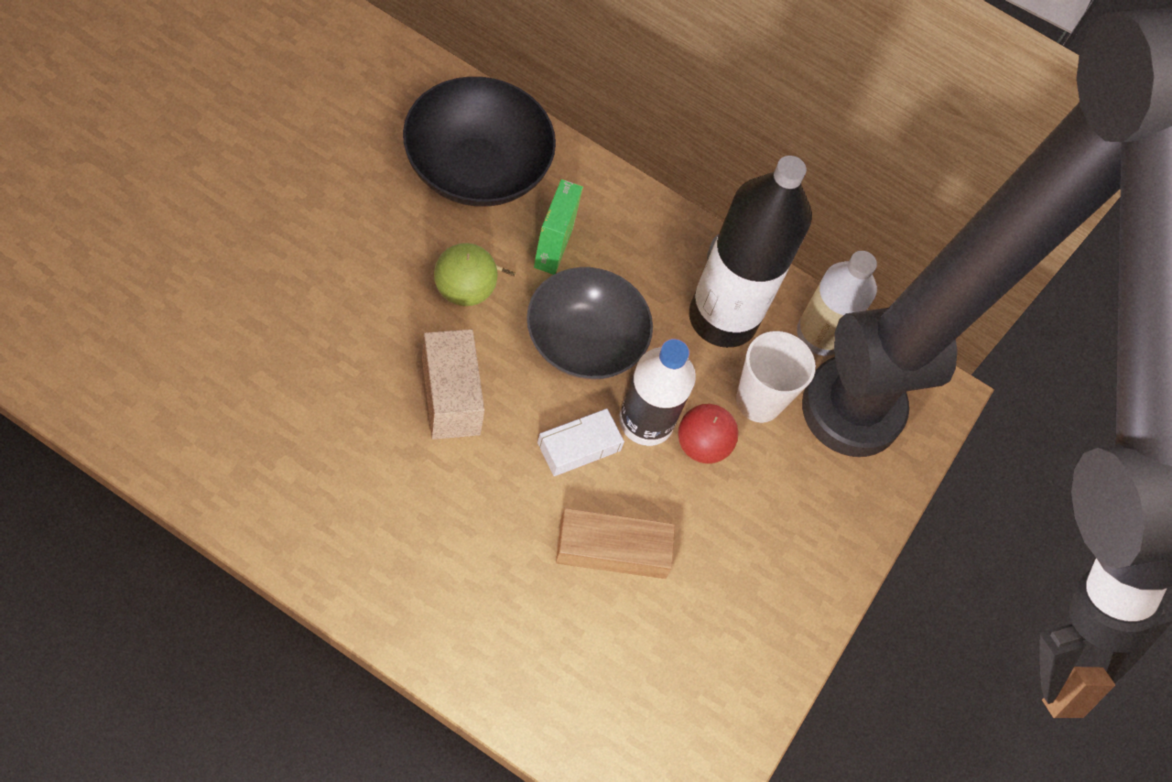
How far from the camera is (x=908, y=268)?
218.0 cm

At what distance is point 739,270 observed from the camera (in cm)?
156.4

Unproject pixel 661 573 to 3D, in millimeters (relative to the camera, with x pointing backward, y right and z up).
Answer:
(-1552, 83, -200)

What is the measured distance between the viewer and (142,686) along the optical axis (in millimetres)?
2167

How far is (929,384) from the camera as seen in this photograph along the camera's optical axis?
1542 mm

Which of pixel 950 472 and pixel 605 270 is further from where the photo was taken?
pixel 950 472

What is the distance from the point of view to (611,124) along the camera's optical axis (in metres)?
2.33

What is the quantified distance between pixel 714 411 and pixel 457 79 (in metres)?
0.54

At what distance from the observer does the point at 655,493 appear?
161.2 cm

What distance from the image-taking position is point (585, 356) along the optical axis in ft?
5.49

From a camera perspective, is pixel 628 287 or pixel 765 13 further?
pixel 765 13

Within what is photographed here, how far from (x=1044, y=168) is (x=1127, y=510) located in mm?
289

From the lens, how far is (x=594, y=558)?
1.53 metres

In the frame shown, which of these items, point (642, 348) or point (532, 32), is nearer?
point (642, 348)

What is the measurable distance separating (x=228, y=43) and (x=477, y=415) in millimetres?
630

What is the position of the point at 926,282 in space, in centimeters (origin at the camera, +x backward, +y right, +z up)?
(-138.5, 33.3, 10.6)

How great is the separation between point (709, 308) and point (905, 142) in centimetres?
51.1

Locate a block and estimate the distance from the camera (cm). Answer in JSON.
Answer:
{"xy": [615, 543], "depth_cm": 153.8}

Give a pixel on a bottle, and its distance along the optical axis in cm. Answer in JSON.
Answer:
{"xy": [752, 255], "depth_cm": 153.1}
